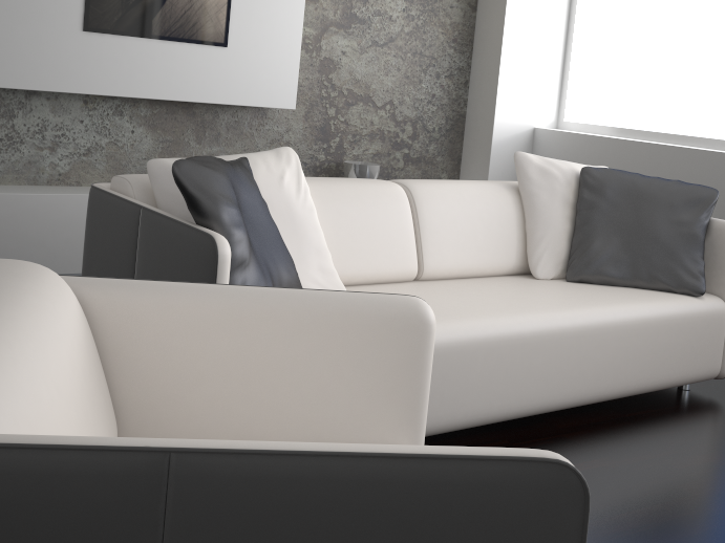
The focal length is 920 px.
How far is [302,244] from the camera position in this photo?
2.89 meters

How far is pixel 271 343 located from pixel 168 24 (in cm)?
320

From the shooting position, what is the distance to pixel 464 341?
2.71 metres

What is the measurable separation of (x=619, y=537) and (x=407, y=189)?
1.45m

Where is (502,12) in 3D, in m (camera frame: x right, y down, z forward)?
(0.88, -1.63, 5.68)

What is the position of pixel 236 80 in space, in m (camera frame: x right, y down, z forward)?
(-0.66, -1.00, 4.76)

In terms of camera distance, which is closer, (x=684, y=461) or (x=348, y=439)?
(x=348, y=439)

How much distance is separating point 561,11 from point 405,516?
5.41m

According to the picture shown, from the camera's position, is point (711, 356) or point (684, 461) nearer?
point (684, 461)

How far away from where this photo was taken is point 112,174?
15.8 ft

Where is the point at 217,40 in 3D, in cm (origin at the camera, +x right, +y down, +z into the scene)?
(-75, -118, 465)

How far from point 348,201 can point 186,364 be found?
155cm

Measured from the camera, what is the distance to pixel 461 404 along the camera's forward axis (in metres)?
2.75

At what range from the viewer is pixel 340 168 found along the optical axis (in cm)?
557

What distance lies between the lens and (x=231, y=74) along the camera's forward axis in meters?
4.73

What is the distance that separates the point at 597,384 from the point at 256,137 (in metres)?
2.75

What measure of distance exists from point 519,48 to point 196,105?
214 cm

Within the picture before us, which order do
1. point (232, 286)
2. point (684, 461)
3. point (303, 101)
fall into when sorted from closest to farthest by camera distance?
point (232, 286), point (684, 461), point (303, 101)

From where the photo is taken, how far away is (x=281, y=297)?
1691 mm

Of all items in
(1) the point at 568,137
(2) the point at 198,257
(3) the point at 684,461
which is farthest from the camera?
(1) the point at 568,137

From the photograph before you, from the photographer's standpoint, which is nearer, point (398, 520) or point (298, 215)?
point (398, 520)

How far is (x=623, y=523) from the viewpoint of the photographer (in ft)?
8.03

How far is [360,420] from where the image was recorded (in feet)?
5.75
